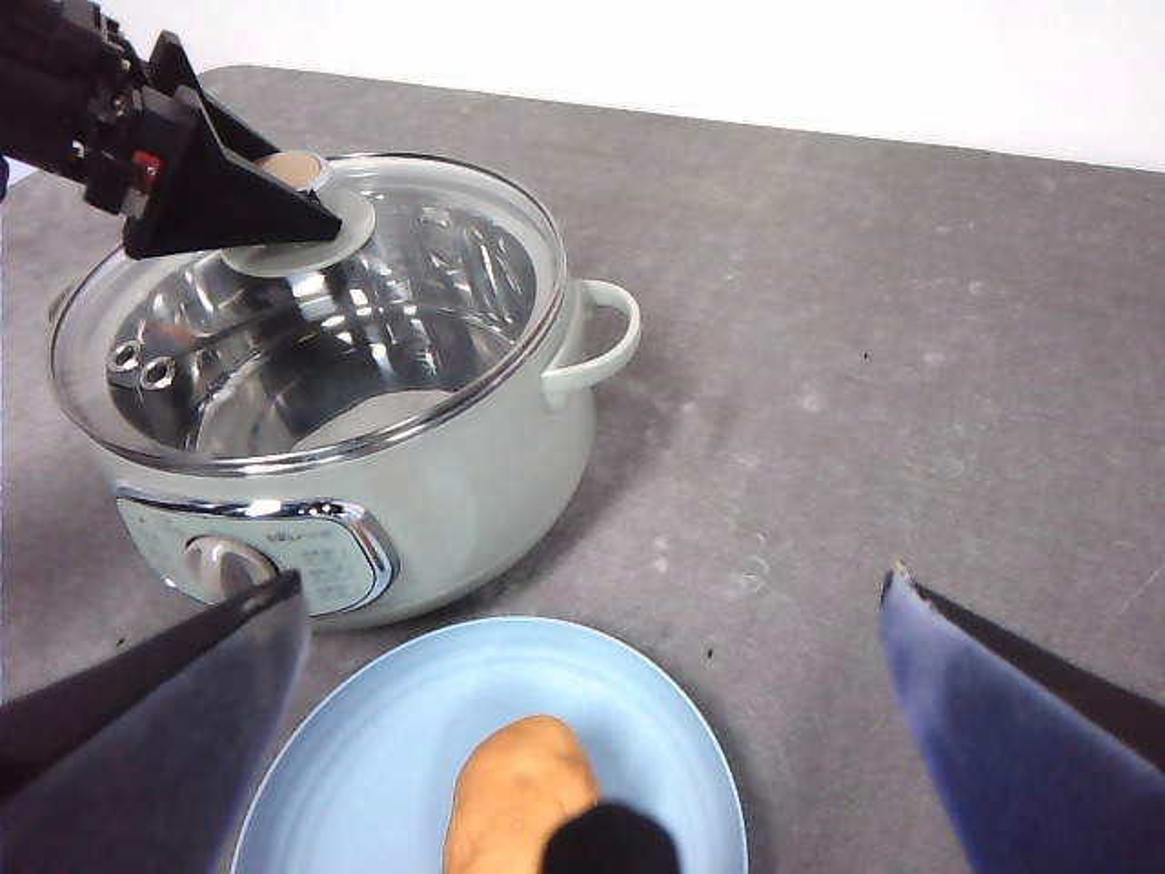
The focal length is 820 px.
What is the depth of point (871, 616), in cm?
40.1
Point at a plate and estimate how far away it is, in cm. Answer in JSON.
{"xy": [354, 800], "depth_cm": 35.3}
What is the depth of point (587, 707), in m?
0.37
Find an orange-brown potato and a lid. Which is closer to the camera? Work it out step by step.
Orange-brown potato: pixel (528, 782), depth ≈ 30.0 cm
Lid: pixel (257, 359), depth ≈ 47.4 cm
Comparison: 30.0 < 47.4
Closer to the camera: orange-brown potato
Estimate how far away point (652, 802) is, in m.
0.34
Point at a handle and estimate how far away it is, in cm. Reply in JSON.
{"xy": [559, 381], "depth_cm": 36.6}
